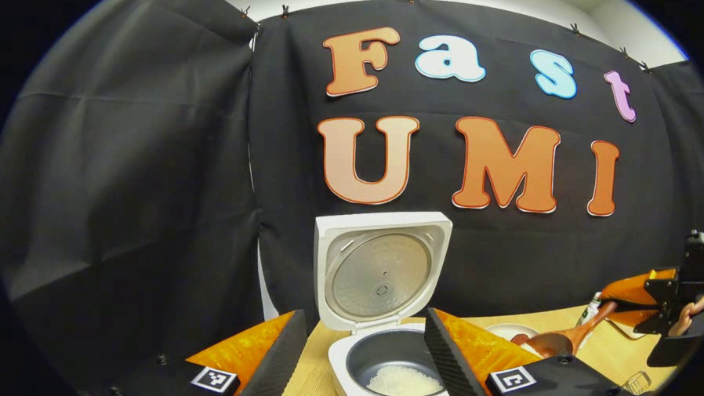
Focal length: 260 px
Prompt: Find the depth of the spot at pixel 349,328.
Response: About 15.4 inches

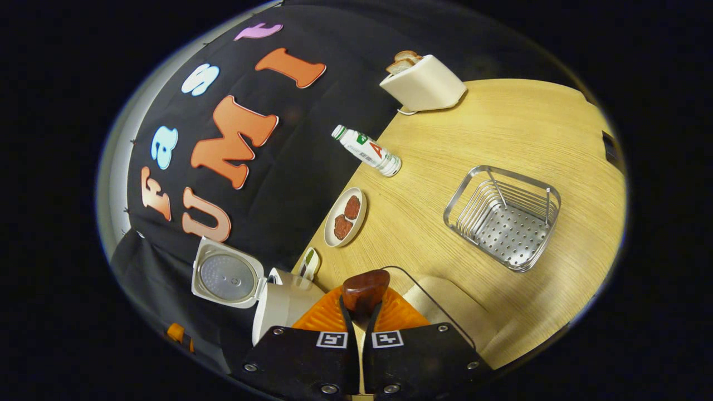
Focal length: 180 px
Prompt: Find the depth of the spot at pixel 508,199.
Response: About 6.6 inches

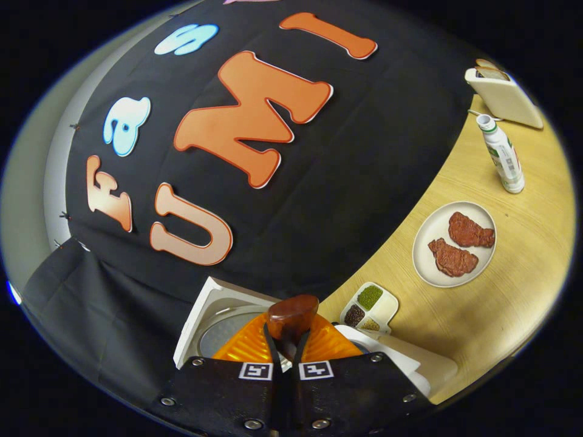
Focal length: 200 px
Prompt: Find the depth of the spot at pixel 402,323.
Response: About 13.1 inches

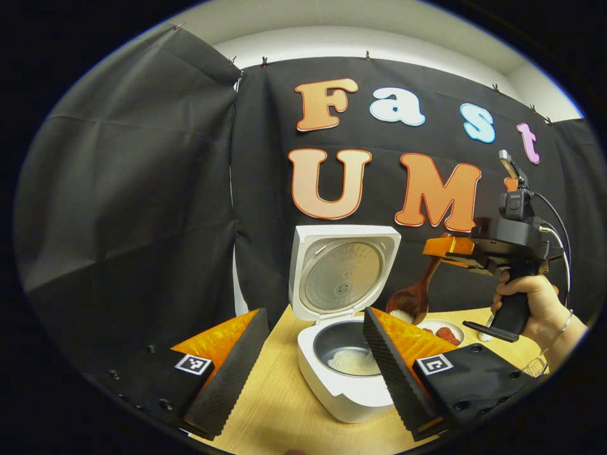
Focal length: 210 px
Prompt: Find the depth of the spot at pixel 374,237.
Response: About 14.9 inches

